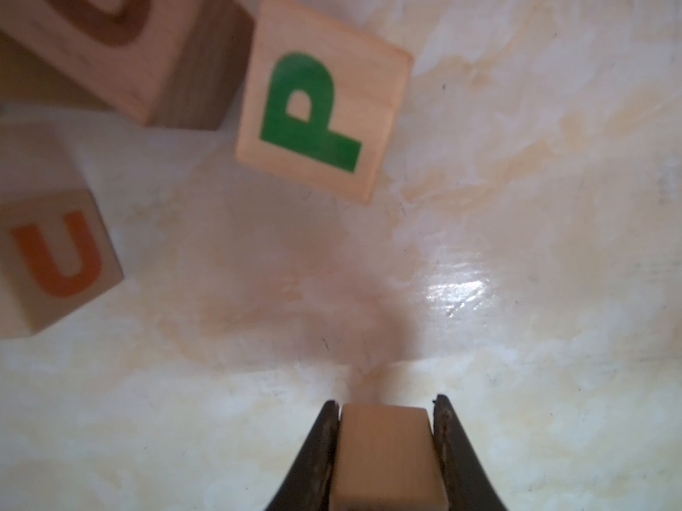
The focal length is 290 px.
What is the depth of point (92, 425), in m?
0.114
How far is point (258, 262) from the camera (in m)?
0.096
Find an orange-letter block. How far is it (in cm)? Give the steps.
Position in the image: (46, 263)
Edges: (38, 195), (49, 324)
Span in pixels = sqrt((49 - 38)**2 + (324 - 195)**2) = 129 px
True span ~ 3.1 cm
Depth = focal length * true span / span in pixels = 290 * 3.1 / 129 = 7.0 cm
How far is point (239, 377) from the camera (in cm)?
11.0
